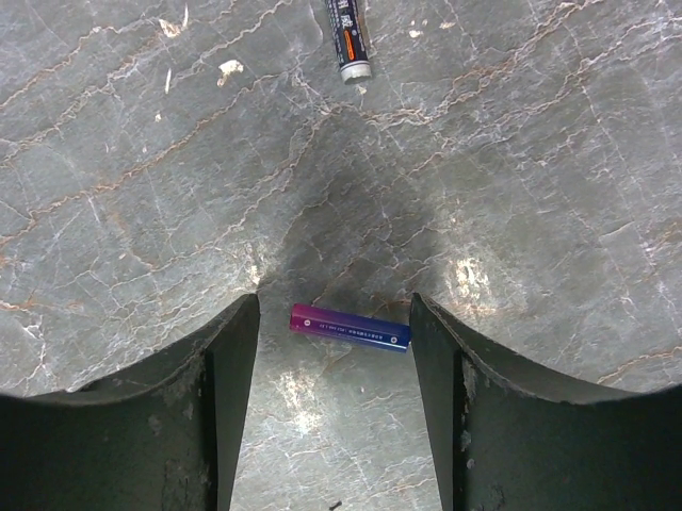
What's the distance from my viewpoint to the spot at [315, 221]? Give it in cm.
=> Approximately 15.1 cm.
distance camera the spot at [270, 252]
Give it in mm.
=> Approximately 154 mm.
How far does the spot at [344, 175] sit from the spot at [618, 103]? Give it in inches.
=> Approximately 3.7 in.
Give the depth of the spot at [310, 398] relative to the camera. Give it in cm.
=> Approximately 16.1 cm.
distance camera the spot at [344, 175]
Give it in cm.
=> Approximately 14.8 cm.
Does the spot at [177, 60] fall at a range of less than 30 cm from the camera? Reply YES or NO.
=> YES.
